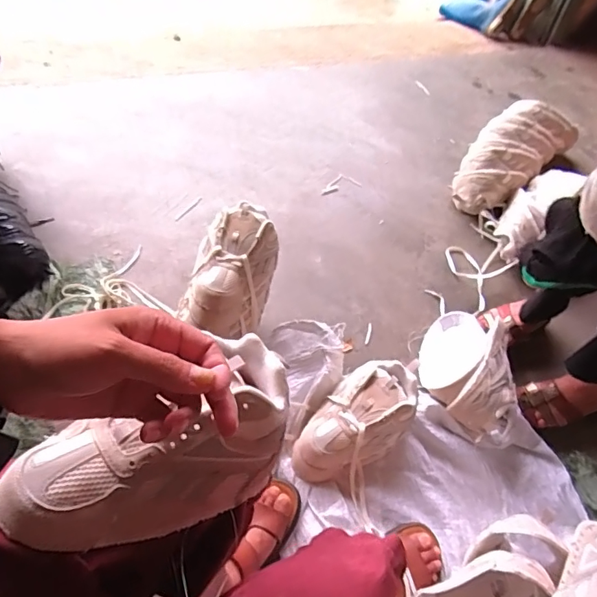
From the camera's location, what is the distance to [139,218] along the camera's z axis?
1.139m

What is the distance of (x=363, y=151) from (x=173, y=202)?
576 mm

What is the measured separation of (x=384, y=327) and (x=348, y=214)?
35.2 centimetres

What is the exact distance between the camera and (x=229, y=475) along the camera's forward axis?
0.376 metres

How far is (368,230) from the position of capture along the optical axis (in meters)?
1.203

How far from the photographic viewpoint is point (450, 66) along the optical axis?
5.418 ft

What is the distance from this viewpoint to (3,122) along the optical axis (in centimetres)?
125.6

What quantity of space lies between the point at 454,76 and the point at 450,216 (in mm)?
687

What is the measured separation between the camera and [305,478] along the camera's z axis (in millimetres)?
818

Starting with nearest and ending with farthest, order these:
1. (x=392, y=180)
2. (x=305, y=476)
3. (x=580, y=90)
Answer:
(x=305, y=476) → (x=392, y=180) → (x=580, y=90)

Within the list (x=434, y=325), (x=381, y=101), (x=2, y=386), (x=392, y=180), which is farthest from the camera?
(x=381, y=101)

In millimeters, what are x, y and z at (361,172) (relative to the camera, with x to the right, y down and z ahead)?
(179, -358, 1316)

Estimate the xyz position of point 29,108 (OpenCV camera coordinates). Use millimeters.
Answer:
(-747, -528, 1287)

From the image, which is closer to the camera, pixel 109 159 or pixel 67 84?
pixel 109 159

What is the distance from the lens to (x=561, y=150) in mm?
1383

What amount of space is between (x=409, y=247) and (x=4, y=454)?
1043mm

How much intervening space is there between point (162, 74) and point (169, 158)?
15.99 inches

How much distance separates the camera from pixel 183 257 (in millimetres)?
1107

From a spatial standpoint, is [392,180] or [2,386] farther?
[392,180]

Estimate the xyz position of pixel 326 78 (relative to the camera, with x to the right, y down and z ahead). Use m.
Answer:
(0.094, -0.735, 1.549)

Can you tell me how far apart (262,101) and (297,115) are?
0.124 metres

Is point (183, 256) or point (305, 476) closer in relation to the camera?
point (305, 476)

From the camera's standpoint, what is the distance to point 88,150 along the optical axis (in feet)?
4.099
